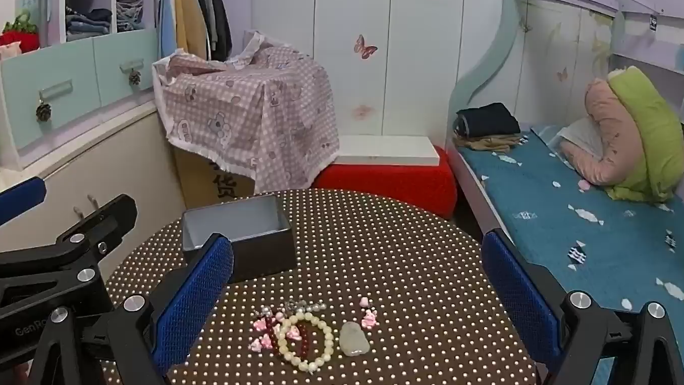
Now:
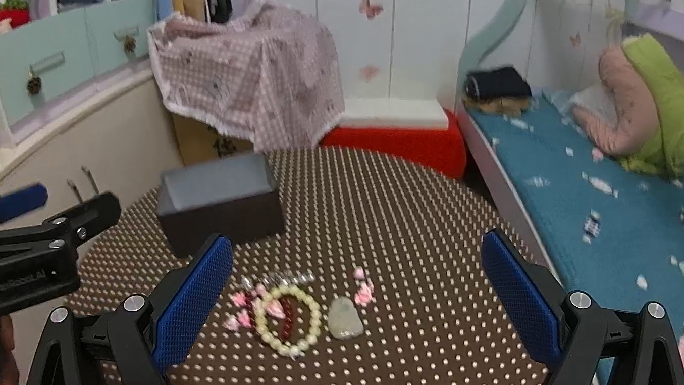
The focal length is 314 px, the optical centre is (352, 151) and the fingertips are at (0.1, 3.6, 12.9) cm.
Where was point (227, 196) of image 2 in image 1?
[243, 234]
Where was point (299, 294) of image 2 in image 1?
[313, 320]
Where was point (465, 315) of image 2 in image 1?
[456, 335]
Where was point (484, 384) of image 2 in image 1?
out of view
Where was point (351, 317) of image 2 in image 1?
[359, 338]
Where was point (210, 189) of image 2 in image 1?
[226, 228]
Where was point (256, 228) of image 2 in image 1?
[271, 264]
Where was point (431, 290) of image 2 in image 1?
[427, 316]
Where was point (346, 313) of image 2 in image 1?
[354, 335]
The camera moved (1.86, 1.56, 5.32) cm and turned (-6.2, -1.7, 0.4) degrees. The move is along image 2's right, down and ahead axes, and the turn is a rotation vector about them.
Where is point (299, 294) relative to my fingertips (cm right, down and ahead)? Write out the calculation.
In image 1: (313, 320)
Lens distortion: noticeable, but triangulation still works here
With the camera's turn undone = (313, 320) rotated by (6.2, 1.7, -0.4) degrees = (325, 278)
Disparity in x = 325 - 299 = 26 px
Pixels from centre = 325 - 352 = -27 px
Depth = (focal length * move right - pixels from centre * move ahead) / disparity = (314 * 1.86 - (-27) * 5.32) / 26 = (584.04 - (-143.64)) / 26 = 727.68 / 26 = 28.0 cm
Right of the camera: about -5.2 cm
Down from the camera: about 14.0 cm
From the fingertips = (right, down, depth) - fingertips = (-5.2, 14.0, 28.0) - (0.1, 3.6, 12.9) = (-5.3, 10.4, 15.1) cm
Is that point where the fingertips would close? no
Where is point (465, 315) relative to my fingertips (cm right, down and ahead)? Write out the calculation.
In image 1: (456, 335)
Lens distortion: too large to triangulate
Estimated depth: about 25.3 cm
Right of the camera: about 10.6 cm
Down from the camera: about 15.4 cm
From the fingertips = (right, down, depth) - fingertips = (10.6, 15.4, 25.3) - (0.1, 3.6, 12.9) = (10.5, 11.8, 12.4) cm
Is that point where the fingertips would close? no
